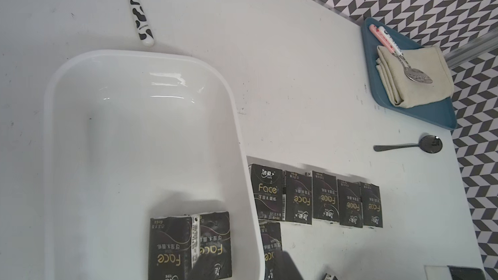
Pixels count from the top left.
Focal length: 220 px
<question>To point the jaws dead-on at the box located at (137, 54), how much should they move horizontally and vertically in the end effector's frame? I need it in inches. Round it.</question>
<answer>left: 3, up: 2</answer>
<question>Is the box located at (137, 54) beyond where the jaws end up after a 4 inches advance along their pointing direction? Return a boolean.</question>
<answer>True</answer>
